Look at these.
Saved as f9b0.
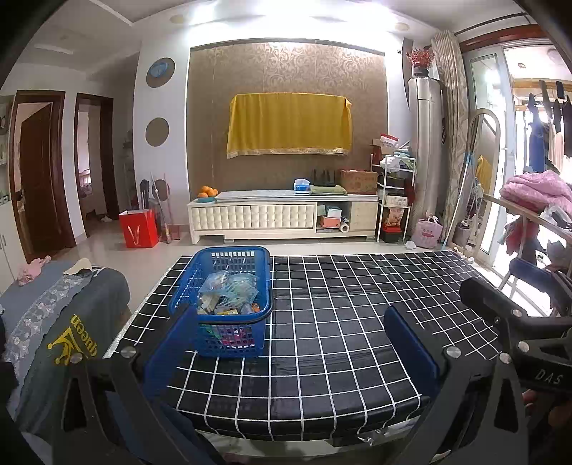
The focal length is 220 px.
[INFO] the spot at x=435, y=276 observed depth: 613 millimetres
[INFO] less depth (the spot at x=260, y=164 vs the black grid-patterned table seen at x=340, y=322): the black grid-patterned table seen at x=340, y=322
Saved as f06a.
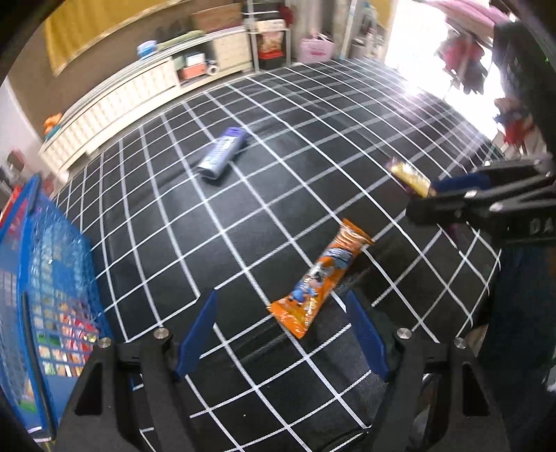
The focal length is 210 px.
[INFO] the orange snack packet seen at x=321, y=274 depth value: 167 millimetres
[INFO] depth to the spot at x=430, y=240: 188 millimetres
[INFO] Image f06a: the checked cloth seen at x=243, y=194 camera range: 220 millimetres
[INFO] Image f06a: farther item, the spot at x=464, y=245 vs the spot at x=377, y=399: the spot at x=464, y=245
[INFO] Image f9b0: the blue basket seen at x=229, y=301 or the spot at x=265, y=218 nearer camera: the blue basket seen at x=229, y=301
